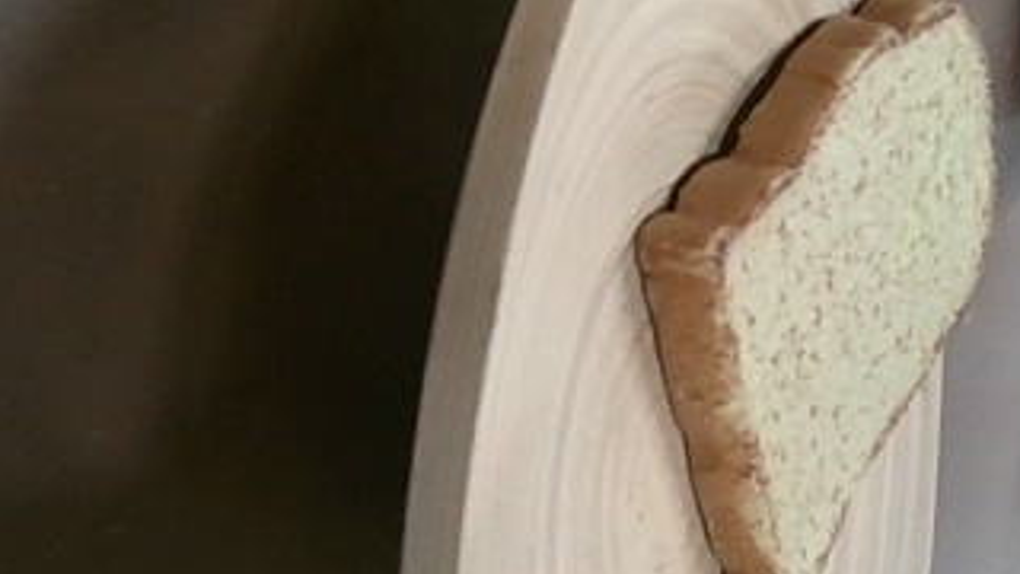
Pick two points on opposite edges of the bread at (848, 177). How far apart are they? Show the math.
Physical size ≈ 13.2 cm
Edge pixels: (689, 480), (942, 1)
Size in the image = √((942 - 689)² + (480 - 1)²) = 542 px
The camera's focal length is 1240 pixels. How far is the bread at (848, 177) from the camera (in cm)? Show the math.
Distance = focal length × physical size / size in the image = 1240 × 13.2 / 542 = 30.2 cm
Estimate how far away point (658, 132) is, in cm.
24.2
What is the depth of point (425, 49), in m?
0.242
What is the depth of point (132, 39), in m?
0.183
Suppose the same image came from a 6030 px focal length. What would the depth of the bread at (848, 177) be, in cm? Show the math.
Distance = focal length × physical size / size in the image = 6030 × 13.2 / 542 = 146.9 cm
